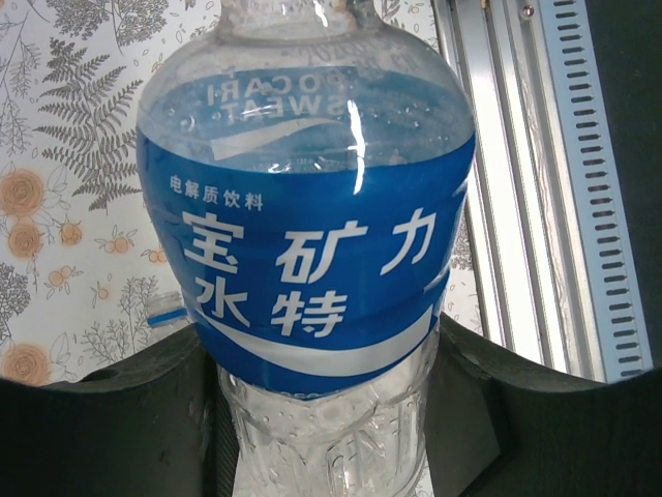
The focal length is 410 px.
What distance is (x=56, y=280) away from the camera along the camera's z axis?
13.25 inches

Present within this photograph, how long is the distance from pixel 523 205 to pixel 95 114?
0.374 metres

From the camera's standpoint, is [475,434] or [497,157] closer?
[475,434]

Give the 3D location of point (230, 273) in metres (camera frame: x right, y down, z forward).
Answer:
(-0.015, 0.004, 0.062)

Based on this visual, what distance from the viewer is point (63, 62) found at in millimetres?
350

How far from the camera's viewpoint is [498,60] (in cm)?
34.8

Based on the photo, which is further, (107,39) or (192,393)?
(107,39)

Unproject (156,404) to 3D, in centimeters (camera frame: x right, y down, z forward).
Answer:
(-2.8, 2.6, 6.7)

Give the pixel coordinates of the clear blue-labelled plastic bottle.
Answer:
(310, 249)

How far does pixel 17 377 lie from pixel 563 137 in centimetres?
50.0

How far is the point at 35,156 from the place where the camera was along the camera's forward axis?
344mm

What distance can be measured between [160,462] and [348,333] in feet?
0.131

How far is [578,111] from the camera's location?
0.345 meters

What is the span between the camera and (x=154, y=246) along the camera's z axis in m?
0.338

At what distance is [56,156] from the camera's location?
0.344 meters

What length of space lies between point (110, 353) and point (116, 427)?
32.1 centimetres

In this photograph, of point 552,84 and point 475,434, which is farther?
point 552,84

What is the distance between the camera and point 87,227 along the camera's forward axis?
1.114 feet
